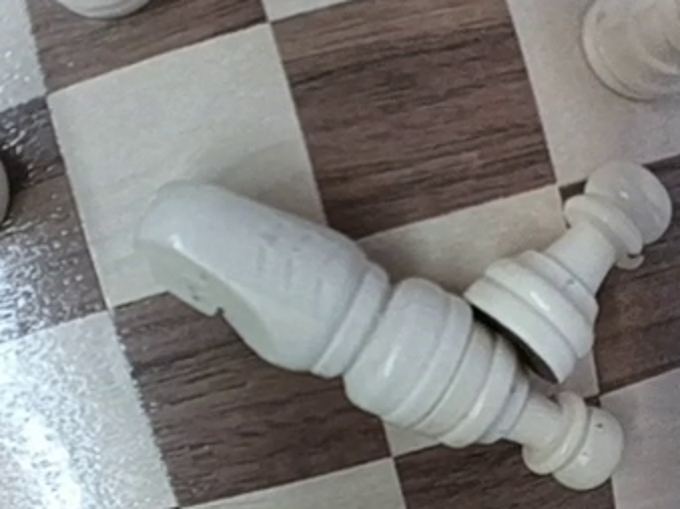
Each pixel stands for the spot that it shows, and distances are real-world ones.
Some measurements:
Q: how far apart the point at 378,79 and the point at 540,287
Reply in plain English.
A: roughly 3.3 cm
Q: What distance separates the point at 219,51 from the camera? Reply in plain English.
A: The camera is 8.4 cm from the point at 219,51.
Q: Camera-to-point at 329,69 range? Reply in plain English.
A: 8.4 cm.
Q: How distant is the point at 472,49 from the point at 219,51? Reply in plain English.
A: Just about 3.2 cm.
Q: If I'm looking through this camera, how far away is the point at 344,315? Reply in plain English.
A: It's 7.3 cm away.
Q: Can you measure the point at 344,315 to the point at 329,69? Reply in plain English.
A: Estimated: 3.2 cm.
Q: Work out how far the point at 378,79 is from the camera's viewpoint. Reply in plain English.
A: I'd estimate 8.5 cm.
